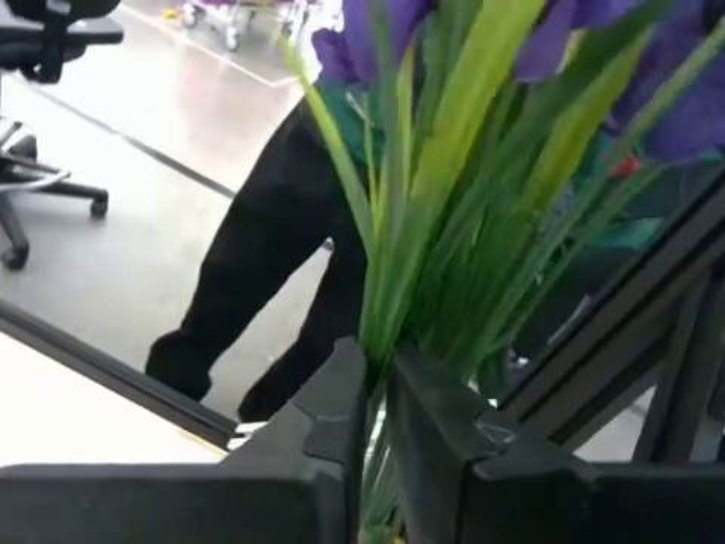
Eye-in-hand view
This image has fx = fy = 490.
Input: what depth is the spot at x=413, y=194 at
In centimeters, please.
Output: 9.5 centimeters
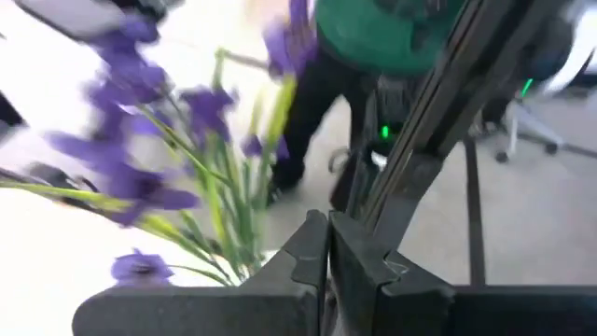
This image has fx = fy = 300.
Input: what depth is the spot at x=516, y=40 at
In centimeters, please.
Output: 11.0 centimeters
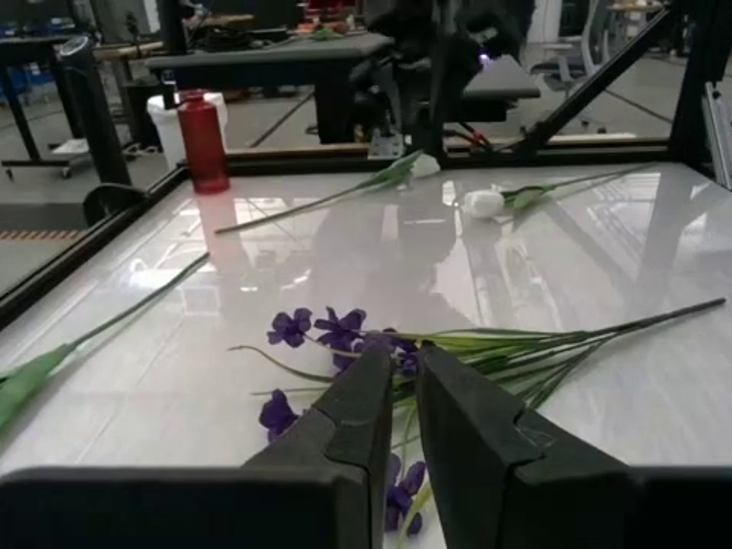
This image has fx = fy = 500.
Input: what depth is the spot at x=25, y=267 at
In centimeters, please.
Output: 247.8 centimeters
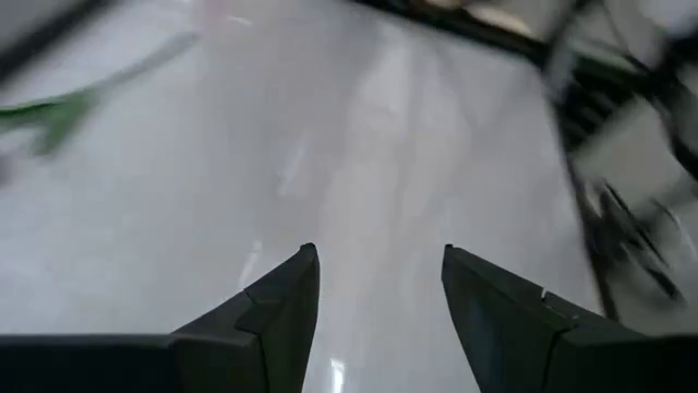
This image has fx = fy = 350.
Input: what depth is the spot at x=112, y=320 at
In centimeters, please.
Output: 28.7 centimeters
